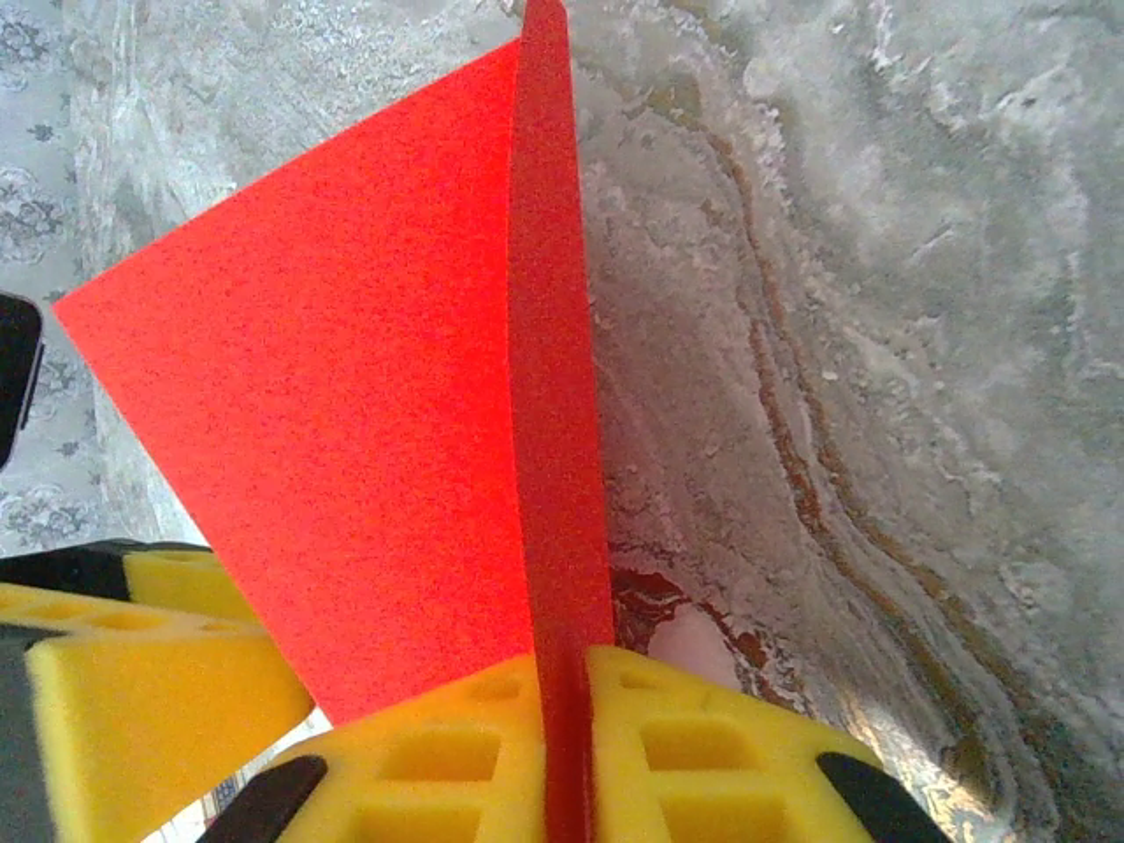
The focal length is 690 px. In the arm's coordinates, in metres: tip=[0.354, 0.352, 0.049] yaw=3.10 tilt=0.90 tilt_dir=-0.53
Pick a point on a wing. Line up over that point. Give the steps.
Wing: at (352, 406)
Going straight down, the gripper lands at: (702, 628)
Error right in the picture ≈ -0.027 m
Error up in the picture ≈ 0.038 m
Picture right, in the arm's axes = (cos(yaw), sin(yaw)) = (cos(3.10), sin(3.10)) = (-0.999, 0.042)
Picture up, in the arm's axes = (-sin(yaw), cos(yaw)) = (-0.042, -0.999)
Move = error right × picture right + error up × picture up = -0.027 × (-0.999, 0.042) + 0.038 × (-0.042, -0.999) = (0.025, -0.039) m
Goal = tip + move = (0.354, 0.352) + (0.025, -0.039) = (0.379, 0.313) m
Distance to move = √(0.025² + (-0.039)²) = 0.046 m
Lined up before moving (within 0.02 m)? 0.046 ≥ 0.02, so no
